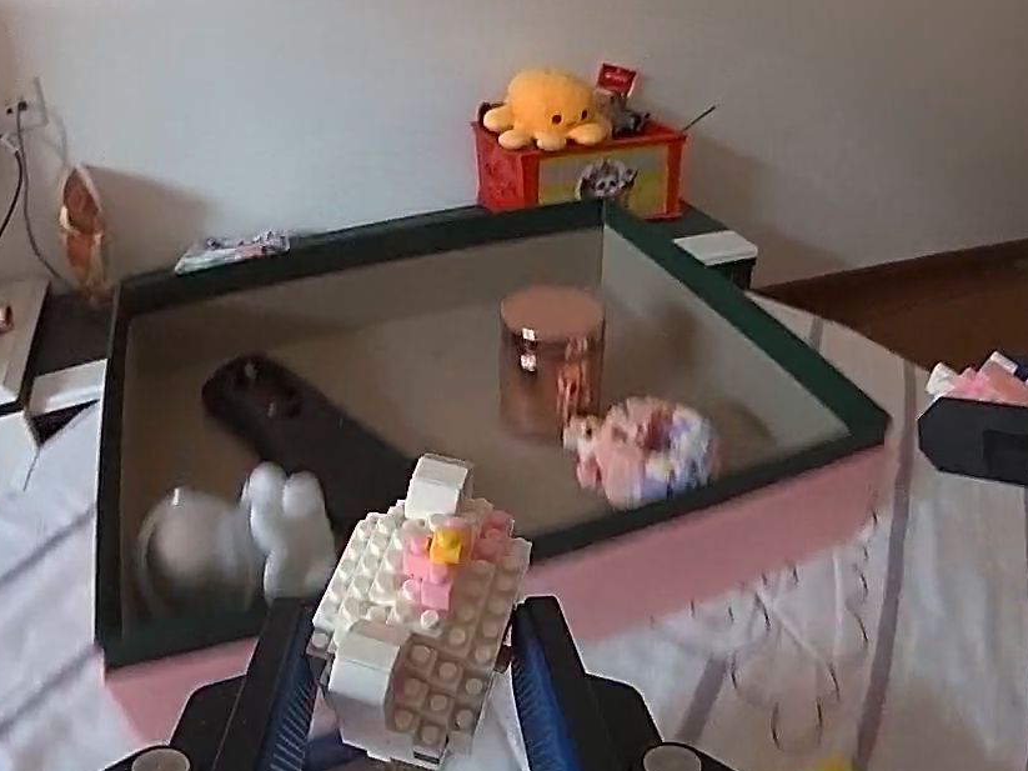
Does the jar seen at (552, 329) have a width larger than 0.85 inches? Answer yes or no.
Yes.
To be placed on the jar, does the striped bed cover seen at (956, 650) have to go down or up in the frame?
up
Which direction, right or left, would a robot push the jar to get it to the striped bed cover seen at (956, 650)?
right
